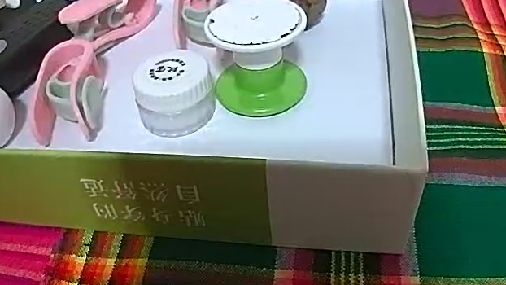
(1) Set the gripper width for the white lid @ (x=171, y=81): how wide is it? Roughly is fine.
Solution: 0.03 m
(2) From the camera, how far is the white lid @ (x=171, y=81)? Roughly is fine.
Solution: 0.16 m
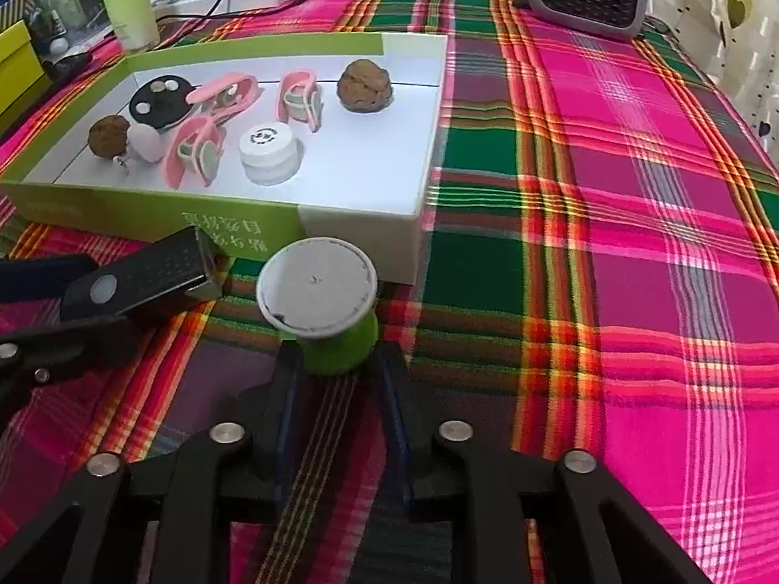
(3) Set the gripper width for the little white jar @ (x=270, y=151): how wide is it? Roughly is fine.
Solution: 0.03 m
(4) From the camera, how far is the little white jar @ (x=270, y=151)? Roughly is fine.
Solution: 0.18 m
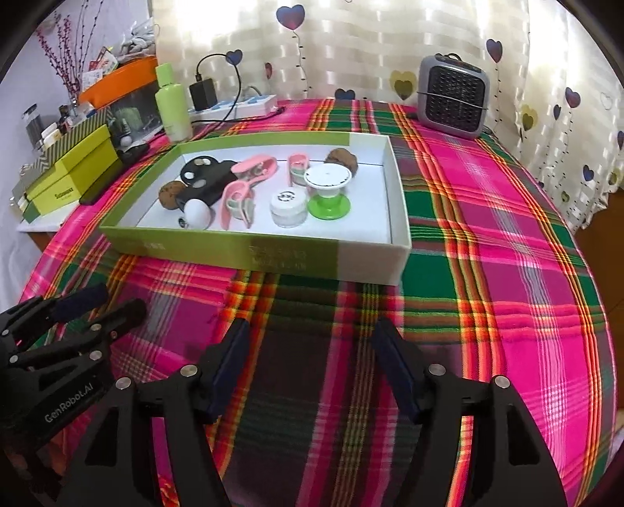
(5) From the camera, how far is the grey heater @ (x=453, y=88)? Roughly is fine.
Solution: 0.24 m
